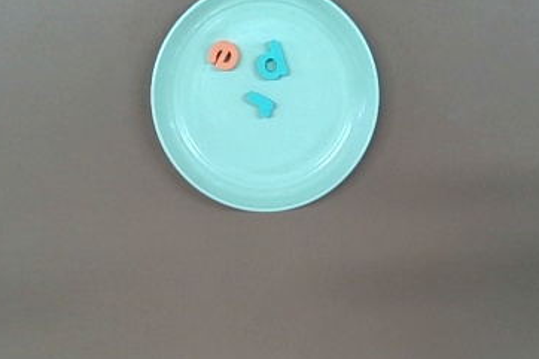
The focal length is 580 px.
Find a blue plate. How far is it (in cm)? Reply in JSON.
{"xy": [252, 160], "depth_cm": 53.6}
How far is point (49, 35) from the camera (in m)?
0.51
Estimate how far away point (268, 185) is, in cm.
53.8
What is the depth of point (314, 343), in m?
0.59
